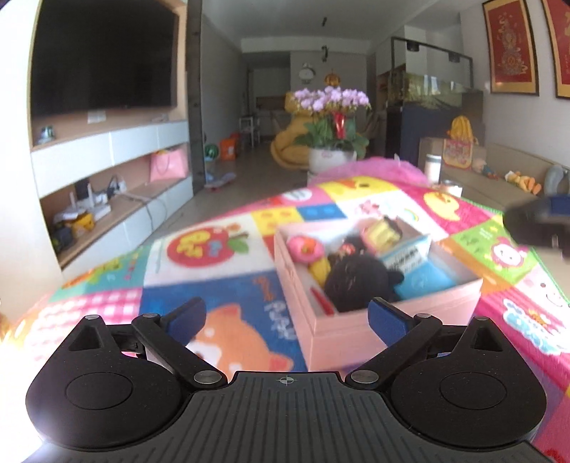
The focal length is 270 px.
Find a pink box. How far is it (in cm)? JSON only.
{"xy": [337, 341], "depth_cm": 20.2}
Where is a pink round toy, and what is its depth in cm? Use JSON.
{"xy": [305, 249], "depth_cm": 31.2}
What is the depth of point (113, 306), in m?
0.28
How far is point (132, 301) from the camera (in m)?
0.30
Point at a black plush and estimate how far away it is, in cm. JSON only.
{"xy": [359, 279], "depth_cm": 23.8}
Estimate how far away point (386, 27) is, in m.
3.31
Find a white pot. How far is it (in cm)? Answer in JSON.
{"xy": [321, 160], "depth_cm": 127.2}
